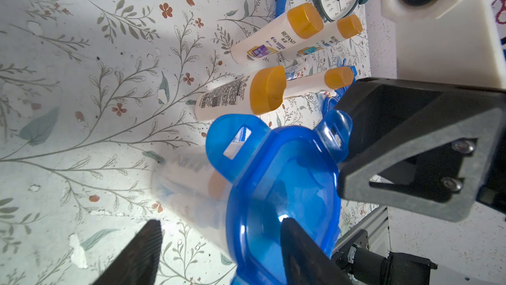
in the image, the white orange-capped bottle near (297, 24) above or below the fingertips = above
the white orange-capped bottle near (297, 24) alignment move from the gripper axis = 7.8 centimetres right, 7.9 centimetres up
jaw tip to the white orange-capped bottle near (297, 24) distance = 20.2 centimetres
